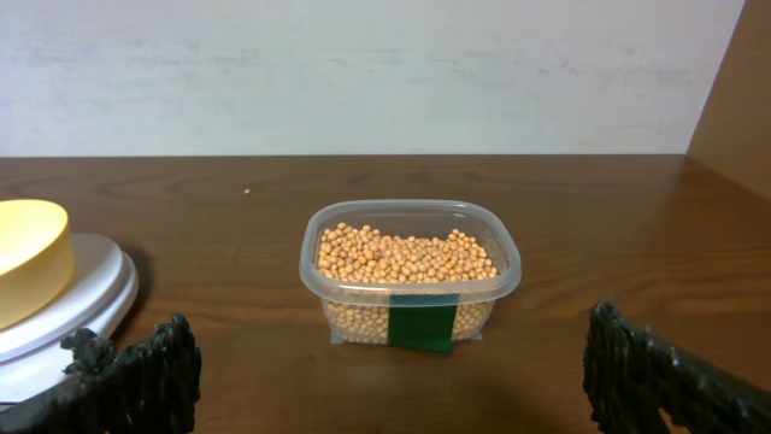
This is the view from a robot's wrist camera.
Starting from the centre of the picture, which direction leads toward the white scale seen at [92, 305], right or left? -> Left.
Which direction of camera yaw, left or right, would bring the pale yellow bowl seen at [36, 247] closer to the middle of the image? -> Left.
